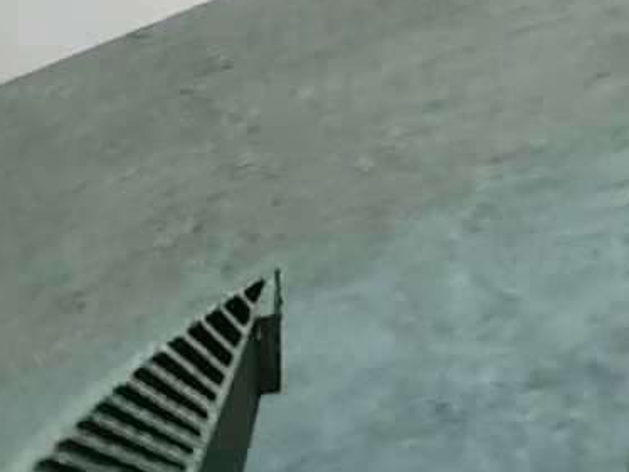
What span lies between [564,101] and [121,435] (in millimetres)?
274

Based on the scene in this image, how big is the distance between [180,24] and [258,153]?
136 mm

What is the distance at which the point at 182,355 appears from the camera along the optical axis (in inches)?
4.26

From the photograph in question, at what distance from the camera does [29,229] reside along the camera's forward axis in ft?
1.17

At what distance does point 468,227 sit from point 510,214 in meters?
0.02

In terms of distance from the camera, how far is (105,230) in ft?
1.12

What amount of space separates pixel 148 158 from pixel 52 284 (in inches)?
3.00

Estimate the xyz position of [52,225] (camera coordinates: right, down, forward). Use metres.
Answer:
(-0.122, -0.005, 0.354)

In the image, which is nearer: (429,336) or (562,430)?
(562,430)

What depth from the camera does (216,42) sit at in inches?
16.39

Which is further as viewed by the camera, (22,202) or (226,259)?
(22,202)

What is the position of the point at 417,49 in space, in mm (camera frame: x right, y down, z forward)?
(51, -92, 367)

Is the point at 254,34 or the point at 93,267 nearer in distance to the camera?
the point at 93,267

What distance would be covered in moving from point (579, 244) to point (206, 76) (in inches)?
8.51

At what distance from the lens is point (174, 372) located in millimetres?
106

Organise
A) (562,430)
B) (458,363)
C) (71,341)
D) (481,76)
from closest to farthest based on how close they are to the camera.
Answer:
(562,430) < (458,363) < (71,341) < (481,76)

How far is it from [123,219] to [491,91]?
175 millimetres

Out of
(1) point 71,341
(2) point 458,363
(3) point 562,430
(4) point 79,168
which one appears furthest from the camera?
(4) point 79,168

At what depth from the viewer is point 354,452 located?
0.810 feet

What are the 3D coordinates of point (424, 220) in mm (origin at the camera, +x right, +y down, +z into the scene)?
(43, -6, 298)

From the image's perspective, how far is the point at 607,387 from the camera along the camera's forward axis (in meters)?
0.24

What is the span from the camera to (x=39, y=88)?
435mm

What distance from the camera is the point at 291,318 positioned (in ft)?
0.94
